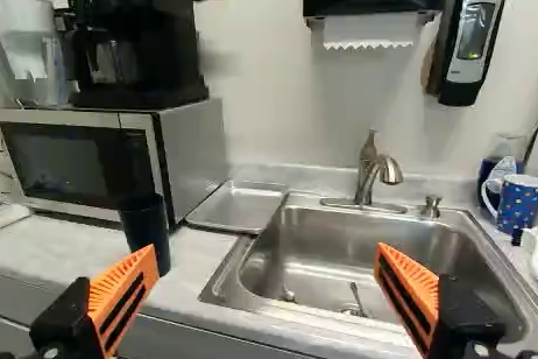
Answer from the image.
The estimated length of the blue dotted mug is 161 millimeters.
Between the sink and the shallow metal tray, the one lying at greater depth is the shallow metal tray.
The shallow metal tray and the blue dotted mug sit about 746 millimeters from each other.
Of the two, the dark cup and the microwave, the farther is the microwave.
